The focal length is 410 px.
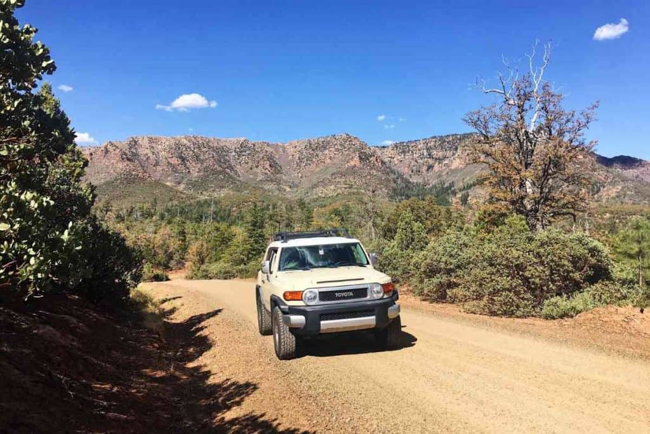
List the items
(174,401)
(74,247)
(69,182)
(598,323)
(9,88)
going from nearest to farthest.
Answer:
(74,247)
(174,401)
(9,88)
(598,323)
(69,182)

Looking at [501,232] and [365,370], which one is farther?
[501,232]

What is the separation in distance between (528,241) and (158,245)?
76528mm

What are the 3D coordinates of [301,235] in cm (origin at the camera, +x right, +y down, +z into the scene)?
(-53, 41, 898)

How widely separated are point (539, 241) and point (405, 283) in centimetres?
859

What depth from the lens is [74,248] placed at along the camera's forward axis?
15.9ft

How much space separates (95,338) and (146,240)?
239 ft

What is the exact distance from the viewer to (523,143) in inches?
882

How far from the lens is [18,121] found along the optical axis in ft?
24.9

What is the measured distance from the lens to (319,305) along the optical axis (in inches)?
258

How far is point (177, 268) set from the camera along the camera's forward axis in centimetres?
7931

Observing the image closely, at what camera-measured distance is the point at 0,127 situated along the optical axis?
705 centimetres

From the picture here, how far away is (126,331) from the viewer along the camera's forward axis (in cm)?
1001

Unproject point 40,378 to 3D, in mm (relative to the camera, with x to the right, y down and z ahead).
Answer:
(-3454, 1961, 4949)

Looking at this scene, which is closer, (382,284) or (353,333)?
(382,284)

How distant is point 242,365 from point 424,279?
34.3 ft

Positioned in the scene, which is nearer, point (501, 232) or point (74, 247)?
point (74, 247)

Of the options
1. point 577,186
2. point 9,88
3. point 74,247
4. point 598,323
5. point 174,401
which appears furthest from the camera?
point 577,186

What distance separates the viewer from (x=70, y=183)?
1402 centimetres

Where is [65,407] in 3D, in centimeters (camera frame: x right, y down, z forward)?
(-285, 209, 447)

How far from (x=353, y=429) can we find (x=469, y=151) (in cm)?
2173

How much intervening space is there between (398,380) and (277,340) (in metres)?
2.36

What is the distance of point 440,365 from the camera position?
6.49 metres
